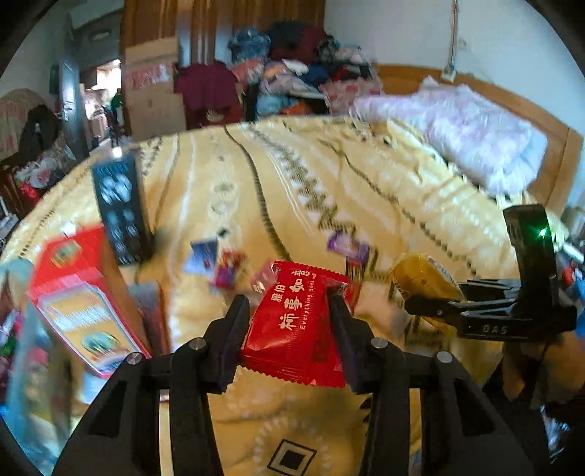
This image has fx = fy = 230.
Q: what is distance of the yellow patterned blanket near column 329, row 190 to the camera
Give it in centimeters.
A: 55.3 cm
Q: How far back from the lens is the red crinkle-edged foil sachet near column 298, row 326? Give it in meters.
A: 0.104 m
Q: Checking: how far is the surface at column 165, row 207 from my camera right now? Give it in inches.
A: 17.9 in
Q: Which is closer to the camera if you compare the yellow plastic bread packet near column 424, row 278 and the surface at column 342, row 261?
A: the yellow plastic bread packet near column 424, row 278
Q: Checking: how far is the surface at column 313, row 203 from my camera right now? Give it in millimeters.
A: 505 mm
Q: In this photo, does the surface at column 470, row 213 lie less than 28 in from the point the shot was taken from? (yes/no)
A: yes
